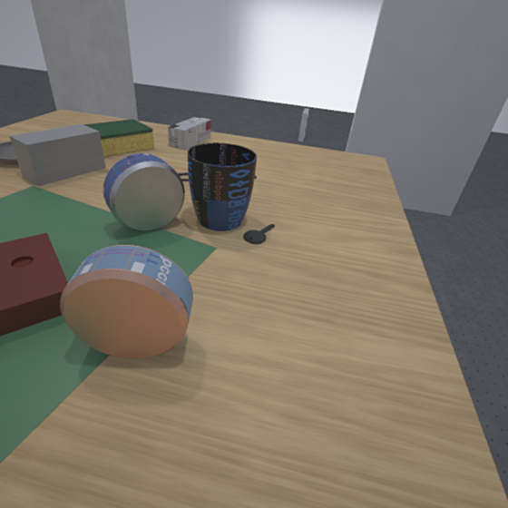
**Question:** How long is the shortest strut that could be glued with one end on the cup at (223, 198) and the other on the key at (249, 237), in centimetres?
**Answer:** 1.6 centimetres

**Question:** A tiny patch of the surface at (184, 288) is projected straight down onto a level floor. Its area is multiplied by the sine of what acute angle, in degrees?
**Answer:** 23 degrees

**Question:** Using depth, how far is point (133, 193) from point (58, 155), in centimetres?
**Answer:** 20.1 centimetres

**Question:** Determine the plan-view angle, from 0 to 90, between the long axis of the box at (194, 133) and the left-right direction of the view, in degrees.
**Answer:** 67 degrees

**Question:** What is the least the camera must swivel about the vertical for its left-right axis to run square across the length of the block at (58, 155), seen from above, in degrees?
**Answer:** 33 degrees

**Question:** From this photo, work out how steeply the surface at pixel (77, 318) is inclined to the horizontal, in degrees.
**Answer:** 90 degrees

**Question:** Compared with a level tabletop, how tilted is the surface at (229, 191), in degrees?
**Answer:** 87 degrees

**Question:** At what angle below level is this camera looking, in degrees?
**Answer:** 35 degrees

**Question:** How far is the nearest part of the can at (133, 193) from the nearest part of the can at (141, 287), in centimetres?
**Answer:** 12.5 centimetres

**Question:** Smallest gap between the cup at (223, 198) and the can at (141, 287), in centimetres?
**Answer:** 14.9 centimetres

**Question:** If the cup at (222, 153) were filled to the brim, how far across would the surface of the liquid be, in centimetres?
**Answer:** 7.6 centimetres

